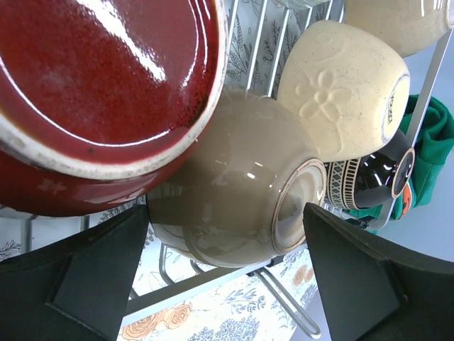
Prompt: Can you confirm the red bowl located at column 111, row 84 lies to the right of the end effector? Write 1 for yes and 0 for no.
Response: 0

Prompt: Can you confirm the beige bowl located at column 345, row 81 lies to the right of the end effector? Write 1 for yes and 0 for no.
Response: 1

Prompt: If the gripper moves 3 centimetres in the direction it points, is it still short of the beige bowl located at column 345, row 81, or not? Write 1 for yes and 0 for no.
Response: 1

